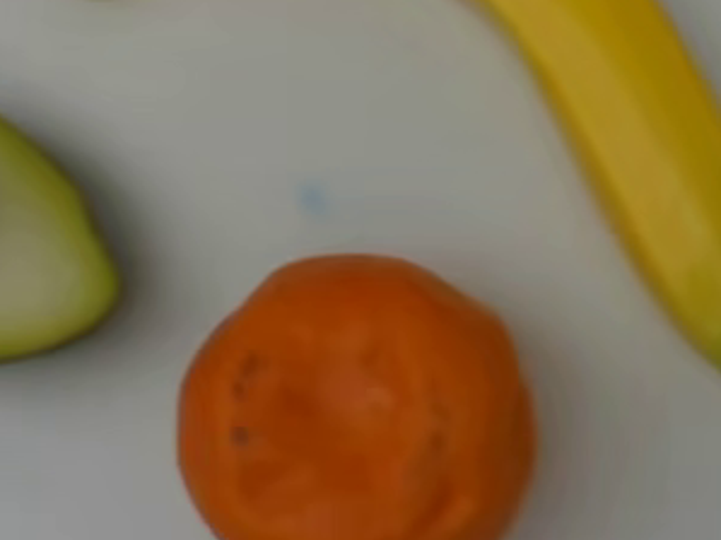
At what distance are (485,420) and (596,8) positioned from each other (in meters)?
0.097

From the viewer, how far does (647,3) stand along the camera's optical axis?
31.7 cm

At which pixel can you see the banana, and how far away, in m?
(519, 1), 0.319 m

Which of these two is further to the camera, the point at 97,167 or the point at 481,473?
the point at 97,167

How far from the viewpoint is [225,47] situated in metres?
0.361

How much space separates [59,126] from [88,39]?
0.89 inches

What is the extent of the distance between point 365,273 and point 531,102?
0.076 metres

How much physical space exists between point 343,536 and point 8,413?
0.104 meters

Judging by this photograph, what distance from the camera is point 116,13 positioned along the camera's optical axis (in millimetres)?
366

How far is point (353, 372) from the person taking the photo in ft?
0.931

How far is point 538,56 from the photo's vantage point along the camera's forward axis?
0.318 metres

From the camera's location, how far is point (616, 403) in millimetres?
328

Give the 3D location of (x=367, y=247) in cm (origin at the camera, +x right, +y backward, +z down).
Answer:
(0.2, -34.4, -0.5)

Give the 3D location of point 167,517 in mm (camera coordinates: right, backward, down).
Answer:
(-44, -334, 56)

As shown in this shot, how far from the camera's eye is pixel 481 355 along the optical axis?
28.6 cm

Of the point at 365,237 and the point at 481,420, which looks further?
the point at 365,237

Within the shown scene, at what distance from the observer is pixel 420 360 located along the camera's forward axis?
0.928ft
